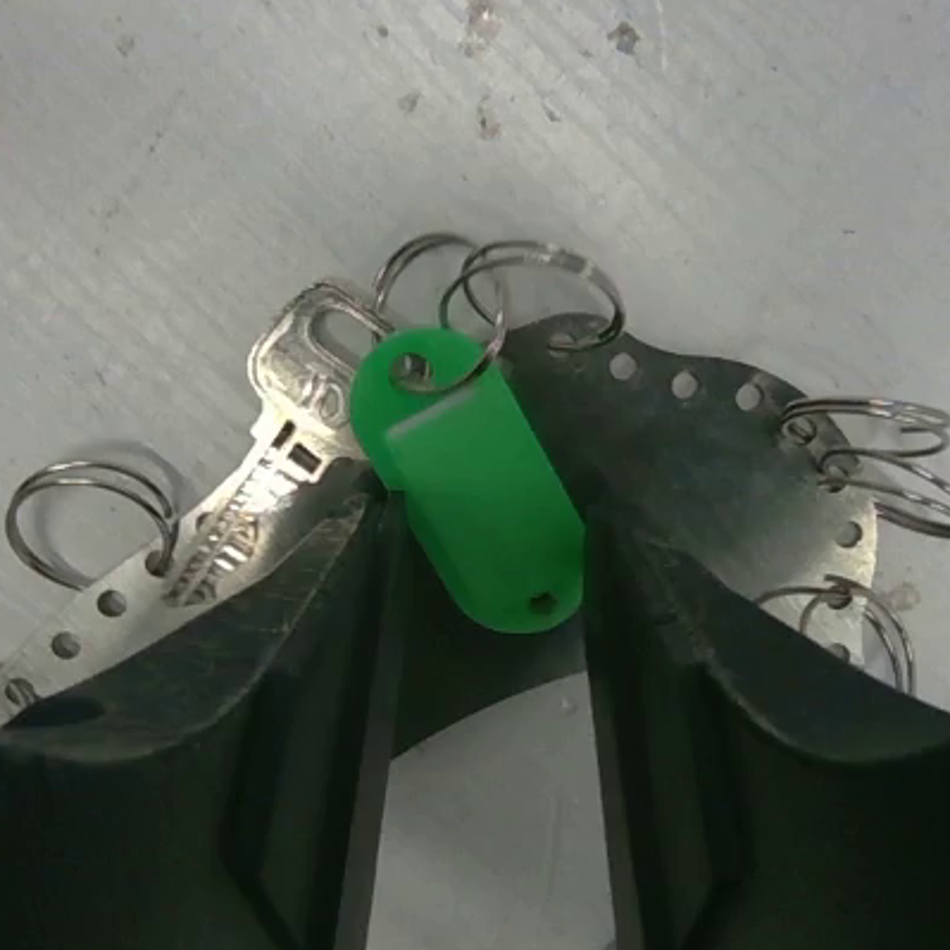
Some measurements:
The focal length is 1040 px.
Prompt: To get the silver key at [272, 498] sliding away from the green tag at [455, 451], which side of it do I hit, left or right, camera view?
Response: right

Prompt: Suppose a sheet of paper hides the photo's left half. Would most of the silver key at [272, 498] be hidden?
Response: yes

